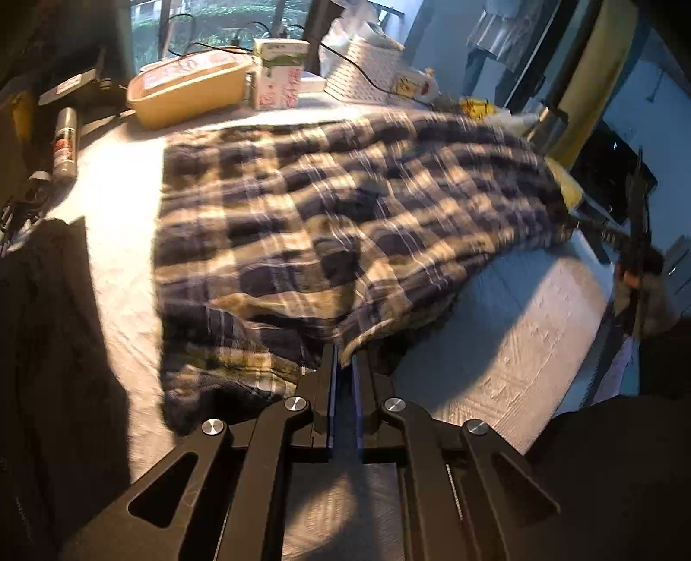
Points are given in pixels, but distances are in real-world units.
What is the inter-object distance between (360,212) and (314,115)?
0.236 m

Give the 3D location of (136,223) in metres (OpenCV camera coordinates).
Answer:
(-0.158, -0.047, 0.154)

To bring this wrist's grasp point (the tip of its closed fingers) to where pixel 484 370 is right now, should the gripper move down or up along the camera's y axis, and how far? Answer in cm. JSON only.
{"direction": "down", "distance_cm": 2.5}

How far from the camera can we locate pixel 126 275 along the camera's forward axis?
132mm

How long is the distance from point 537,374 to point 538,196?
0.235 metres

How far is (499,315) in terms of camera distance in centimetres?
19.5

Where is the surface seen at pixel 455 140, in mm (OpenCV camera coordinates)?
(121, -156, 237)

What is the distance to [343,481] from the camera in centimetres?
10.6

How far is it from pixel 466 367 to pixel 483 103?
22.60 inches

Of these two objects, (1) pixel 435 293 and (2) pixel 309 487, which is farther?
(1) pixel 435 293

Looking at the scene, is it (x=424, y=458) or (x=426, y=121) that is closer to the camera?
(x=424, y=458)

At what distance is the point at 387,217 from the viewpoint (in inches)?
7.12

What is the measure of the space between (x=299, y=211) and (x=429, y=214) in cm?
9.6

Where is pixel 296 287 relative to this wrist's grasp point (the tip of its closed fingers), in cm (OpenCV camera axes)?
(-2.4, -3.4, 0.9)

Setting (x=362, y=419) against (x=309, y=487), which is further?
(x=309, y=487)

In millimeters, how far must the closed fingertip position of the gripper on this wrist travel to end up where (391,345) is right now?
31

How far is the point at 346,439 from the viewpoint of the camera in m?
0.120

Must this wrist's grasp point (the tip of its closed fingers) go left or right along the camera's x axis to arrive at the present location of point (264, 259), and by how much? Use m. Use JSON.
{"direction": "left", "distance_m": 0.043}

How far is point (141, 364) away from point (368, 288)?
135 millimetres

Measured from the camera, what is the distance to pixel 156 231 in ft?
0.462

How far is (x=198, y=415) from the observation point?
0.094m

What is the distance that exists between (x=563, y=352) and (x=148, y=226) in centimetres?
38.6

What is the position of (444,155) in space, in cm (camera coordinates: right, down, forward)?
(10.2, -13.1, 23.1)

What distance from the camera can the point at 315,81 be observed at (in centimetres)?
36.5

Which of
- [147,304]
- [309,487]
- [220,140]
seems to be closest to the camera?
[309,487]

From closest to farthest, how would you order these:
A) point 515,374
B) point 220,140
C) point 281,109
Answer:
point 515,374 < point 220,140 < point 281,109

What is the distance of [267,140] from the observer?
20.4cm
